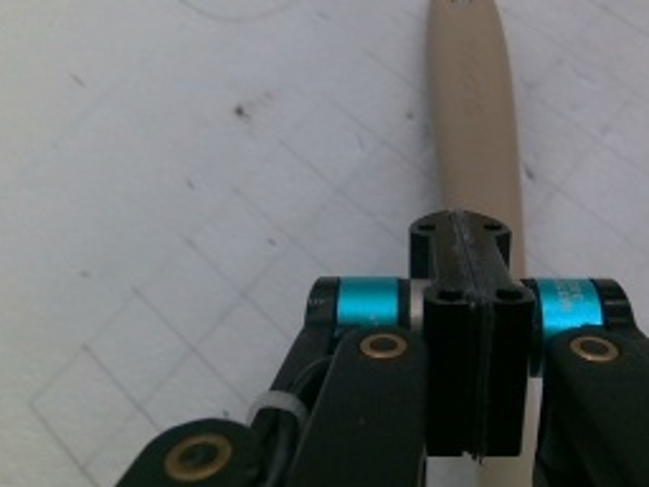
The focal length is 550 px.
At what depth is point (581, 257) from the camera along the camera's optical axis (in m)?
0.140

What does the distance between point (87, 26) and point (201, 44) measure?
0.042m

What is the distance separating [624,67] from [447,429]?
0.132 m

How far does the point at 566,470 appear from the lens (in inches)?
2.52

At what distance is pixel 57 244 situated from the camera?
173mm

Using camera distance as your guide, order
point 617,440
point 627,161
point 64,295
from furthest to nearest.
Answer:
point 64,295
point 627,161
point 617,440

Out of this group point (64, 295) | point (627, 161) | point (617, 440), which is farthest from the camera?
point (64, 295)

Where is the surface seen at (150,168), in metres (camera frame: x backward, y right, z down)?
(-0.174, -0.051, -0.023)

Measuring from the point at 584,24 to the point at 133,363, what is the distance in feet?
0.541

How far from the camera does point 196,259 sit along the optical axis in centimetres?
16.2

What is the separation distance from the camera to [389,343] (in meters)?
0.070

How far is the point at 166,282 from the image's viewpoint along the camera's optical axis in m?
0.162

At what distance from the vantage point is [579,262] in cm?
13.9

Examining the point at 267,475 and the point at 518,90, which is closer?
the point at 267,475

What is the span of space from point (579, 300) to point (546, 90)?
104mm

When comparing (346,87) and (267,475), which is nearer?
(267,475)

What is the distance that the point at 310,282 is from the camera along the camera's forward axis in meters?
0.153

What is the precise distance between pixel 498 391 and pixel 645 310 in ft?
0.277

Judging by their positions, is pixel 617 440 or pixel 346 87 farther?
pixel 346 87

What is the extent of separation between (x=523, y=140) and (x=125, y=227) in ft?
0.390

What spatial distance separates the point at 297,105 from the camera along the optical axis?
0.560 ft

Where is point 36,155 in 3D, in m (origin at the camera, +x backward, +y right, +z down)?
(-0.184, -0.088, -0.027)

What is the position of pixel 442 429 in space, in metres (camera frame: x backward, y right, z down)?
(-0.076, 0.017, 0.026)
